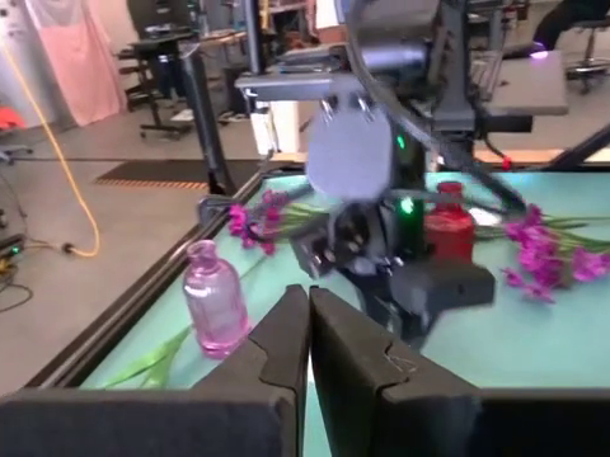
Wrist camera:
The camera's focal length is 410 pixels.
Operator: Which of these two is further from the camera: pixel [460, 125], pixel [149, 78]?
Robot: pixel [149, 78]
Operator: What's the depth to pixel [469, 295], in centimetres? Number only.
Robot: 27.6
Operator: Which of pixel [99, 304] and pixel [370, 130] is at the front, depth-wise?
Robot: pixel [370, 130]
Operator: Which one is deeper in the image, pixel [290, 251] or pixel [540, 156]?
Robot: pixel [540, 156]
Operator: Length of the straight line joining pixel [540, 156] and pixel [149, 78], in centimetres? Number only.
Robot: 436.7
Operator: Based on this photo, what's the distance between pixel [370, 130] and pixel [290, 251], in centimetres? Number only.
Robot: 37.6
